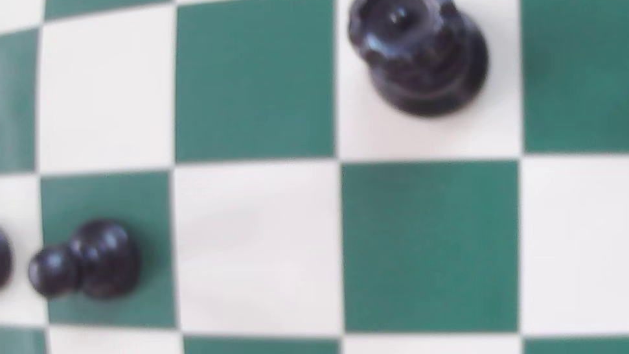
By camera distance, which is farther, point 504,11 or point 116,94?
point 116,94

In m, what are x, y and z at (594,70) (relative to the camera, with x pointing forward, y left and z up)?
(0.154, -0.056, 0.022)

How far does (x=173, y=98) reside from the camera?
0.573 feet

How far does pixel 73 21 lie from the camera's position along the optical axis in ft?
0.59

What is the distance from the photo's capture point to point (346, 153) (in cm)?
16.6

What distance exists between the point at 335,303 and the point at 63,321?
69 millimetres

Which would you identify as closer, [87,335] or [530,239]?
[530,239]

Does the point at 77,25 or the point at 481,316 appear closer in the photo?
the point at 481,316

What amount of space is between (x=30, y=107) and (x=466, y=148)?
0.10 meters

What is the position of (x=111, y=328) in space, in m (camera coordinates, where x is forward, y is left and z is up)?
(0.179, 0.049, -0.035)

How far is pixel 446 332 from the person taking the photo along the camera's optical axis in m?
0.16

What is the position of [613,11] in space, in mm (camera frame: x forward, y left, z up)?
(153, -60, 35)

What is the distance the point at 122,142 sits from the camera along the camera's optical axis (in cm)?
17.8

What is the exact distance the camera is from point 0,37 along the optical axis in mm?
186

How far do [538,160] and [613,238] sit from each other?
0.02 m

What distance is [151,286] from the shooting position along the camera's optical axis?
17.7 cm

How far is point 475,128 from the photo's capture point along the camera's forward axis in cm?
16.0

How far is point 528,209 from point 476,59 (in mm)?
32

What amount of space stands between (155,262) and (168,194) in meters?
0.02

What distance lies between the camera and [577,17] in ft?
0.51

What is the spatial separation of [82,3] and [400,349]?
110mm
